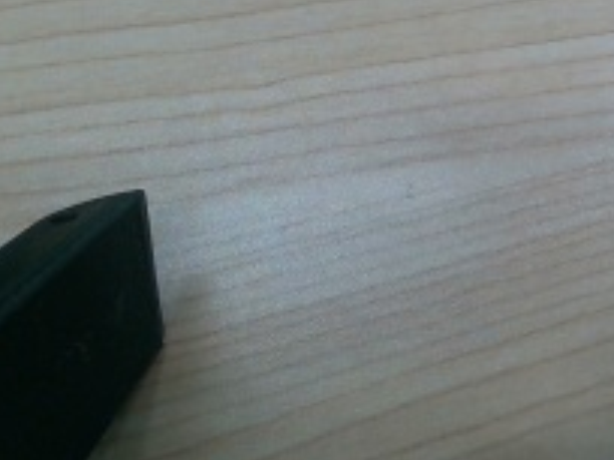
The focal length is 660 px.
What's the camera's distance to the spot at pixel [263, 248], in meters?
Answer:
Around 0.14 m.
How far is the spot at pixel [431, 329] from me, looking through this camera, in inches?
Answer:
Around 5 in.
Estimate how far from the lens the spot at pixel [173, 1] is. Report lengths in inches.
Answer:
Around 6 in.
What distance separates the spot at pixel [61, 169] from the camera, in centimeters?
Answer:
Around 15 cm.
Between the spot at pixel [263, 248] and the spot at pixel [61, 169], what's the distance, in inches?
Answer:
Around 2 in.
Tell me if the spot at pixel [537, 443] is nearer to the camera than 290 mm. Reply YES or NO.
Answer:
YES.
